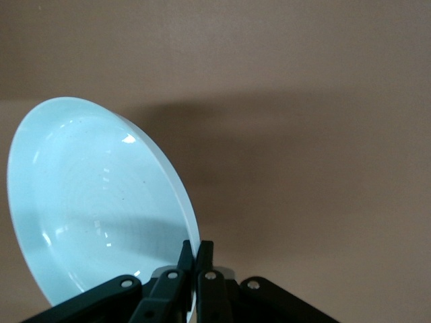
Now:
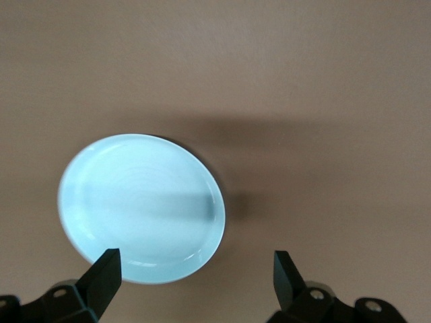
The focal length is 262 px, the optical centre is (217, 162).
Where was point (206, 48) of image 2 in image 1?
[247, 76]
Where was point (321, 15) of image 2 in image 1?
[324, 45]
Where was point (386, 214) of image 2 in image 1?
[382, 174]
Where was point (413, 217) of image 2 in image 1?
[401, 173]
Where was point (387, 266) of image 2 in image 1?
[386, 211]
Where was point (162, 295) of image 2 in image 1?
[227, 254]
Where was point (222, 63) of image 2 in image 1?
[259, 85]
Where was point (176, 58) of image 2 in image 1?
[226, 85]
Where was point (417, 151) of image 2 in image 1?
[399, 127]
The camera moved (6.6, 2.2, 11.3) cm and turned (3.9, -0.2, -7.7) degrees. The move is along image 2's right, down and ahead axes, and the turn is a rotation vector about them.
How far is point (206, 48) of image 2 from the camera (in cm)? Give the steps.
In image 1: (247, 76)
Lens distortion: small
With the camera's turn undone = (247, 76) rotated by (-3.9, 0.2, 7.7) degrees = (257, 100)
Parallax in y = 100 - 48 = 52 px
Pixels from centre = 100 - 162 = -62 px
Depth = (focal length * move down - pixels from centre * move ahead) / parallax = (262 * 2.2 - (-62) * 11.3) / 52 = (576.4 - (-700.6)) / 52 = 1277 / 52 = 24.6 cm
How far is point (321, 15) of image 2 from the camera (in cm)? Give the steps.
In image 1: (324, 45)
Lens distortion: small
With the camera's turn undone = (324, 45) rotated by (-3.9, 0.2, 7.7) degrees = (336, 80)
Parallax in y = 80 - 15 = 65 px
Pixels from centre = 80 - 162 = -82 px
Depth = (focal length * move down - pixels from centre * move ahead) / parallax = (262 * 2.2 - (-82) * 11.3) / 65 = (576.4 - (-926.6)) / 65 = 1503 / 65 = 23.1 cm
